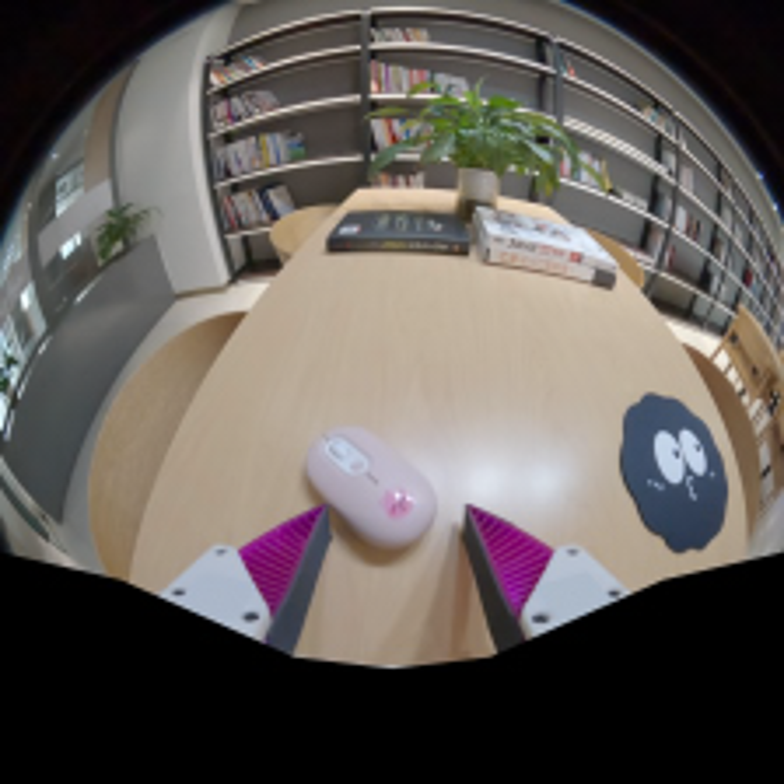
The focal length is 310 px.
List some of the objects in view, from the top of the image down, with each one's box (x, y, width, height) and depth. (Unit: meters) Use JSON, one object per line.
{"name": "wooden chair", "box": [270, 203, 66, 59], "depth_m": 0.777}
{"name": "white book", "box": [476, 206, 140, 67], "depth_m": 0.438}
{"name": "black book", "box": [326, 210, 143, 46], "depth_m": 0.493}
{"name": "white book", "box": [476, 228, 140, 59], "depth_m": 0.447}
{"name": "wooden chair", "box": [588, 231, 56, 56], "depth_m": 0.726}
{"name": "pink computer mouse", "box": [308, 427, 130, 123], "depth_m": 0.185}

